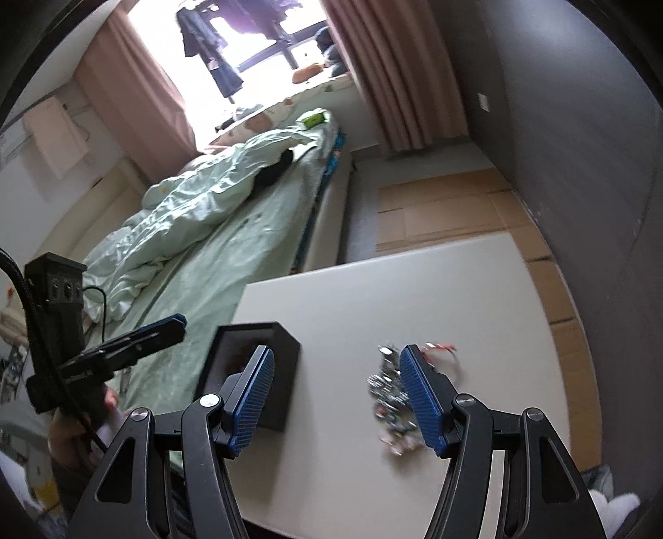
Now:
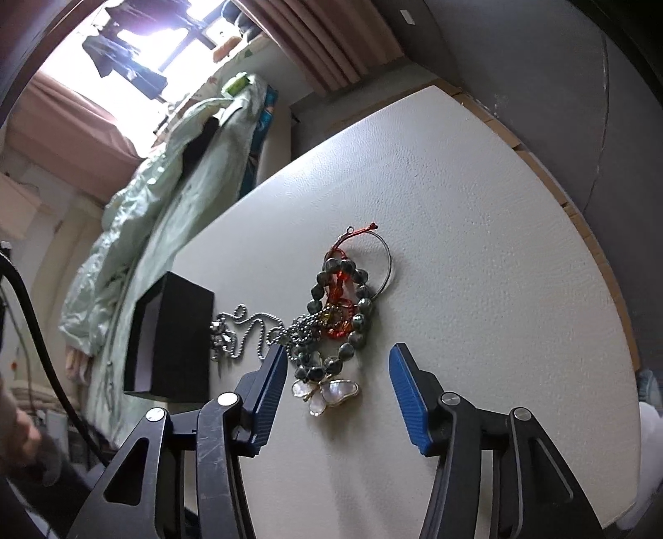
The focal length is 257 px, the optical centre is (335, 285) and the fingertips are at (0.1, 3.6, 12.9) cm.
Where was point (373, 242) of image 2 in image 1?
[448, 355]
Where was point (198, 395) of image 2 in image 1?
[272, 429]
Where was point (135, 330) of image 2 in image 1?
[212, 353]
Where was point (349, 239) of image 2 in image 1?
[431, 348]
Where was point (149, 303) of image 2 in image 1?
[230, 331]
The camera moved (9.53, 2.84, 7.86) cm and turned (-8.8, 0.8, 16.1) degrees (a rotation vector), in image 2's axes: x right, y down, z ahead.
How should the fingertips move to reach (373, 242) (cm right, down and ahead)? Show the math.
Match in image 1: (448, 355)
Lens distortion: too large to triangulate
Depth ≈ 16.0 cm
Right of the camera = (x - centre x) · depth / focal length = (373 - 335) · 16.0 / 257 = 2.4 cm
Down from the camera = (y - centre y) · depth / focal length = (242 - 285) · 16.0 / 257 = -2.7 cm
Offset = (right, down, depth) - fingertips = (2.4, -2.7, 16.0) - (0.1, 3.6, 12.9) = (2.3, -6.3, 3.1) cm
Between the fingers? no
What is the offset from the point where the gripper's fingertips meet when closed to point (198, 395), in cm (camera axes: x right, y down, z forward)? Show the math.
Match in image 1: (272, 429)
Lens distortion: too large to triangulate
Depth ≈ 18.6 cm
Right of the camera ≈ -11.9 cm
Down from the camera ≈ 9.6 cm
Offset = (right, down, depth) - fingertips = (-11.9, 9.6, 18.6) - (0.1, 3.6, 12.9) = (-12.0, 6.0, 5.7) cm
Between the fingers? no
